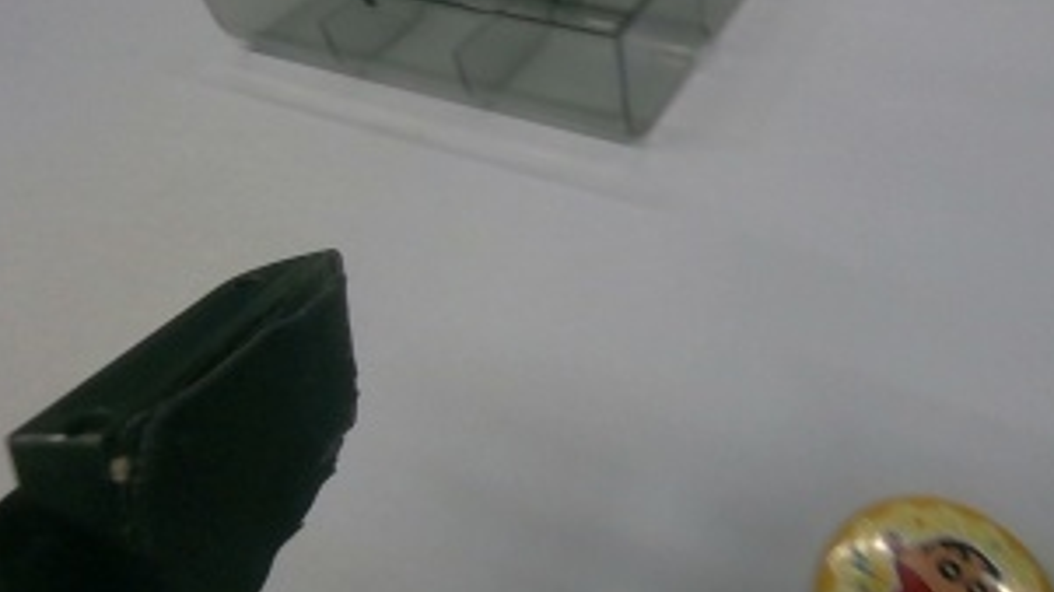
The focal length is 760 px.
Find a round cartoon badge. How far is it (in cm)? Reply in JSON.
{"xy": [936, 590], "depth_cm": 14.4}
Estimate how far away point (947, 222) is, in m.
0.214
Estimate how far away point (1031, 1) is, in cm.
28.6
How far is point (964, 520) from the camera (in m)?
0.154
